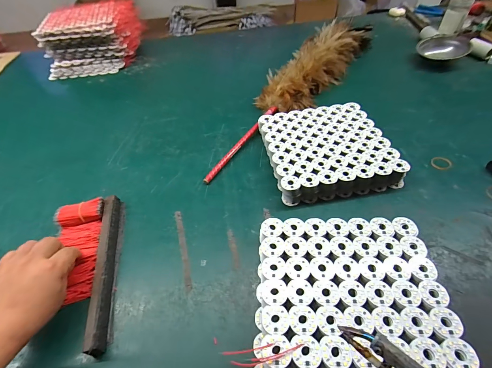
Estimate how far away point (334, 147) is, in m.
0.49
